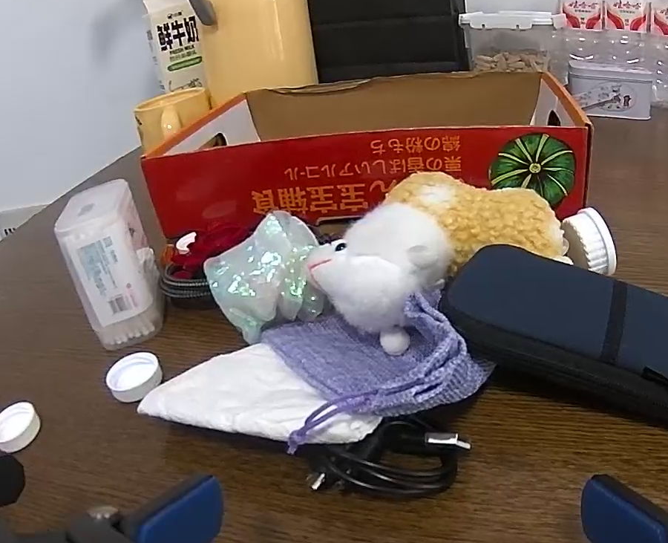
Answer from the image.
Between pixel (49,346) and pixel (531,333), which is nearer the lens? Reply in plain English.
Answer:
Pixel (531,333) is closest.
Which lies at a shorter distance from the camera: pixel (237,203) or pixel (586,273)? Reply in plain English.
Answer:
It looks like pixel (586,273) is nearer.
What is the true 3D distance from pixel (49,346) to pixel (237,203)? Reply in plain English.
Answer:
Approximately 17.0 centimeters.
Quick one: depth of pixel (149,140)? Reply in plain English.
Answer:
Depth: 64.7 centimeters.
